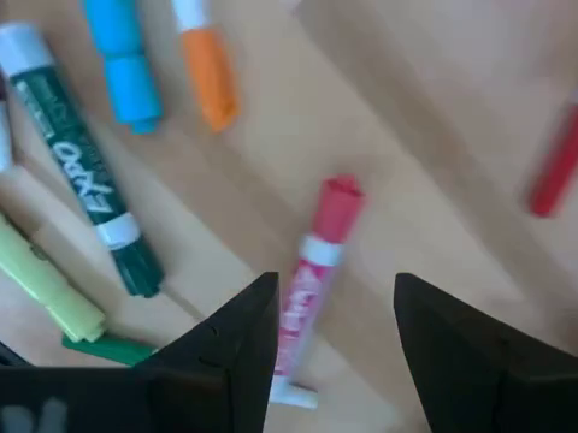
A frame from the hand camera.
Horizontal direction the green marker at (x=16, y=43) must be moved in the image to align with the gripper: right.
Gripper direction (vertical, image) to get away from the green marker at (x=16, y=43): down.
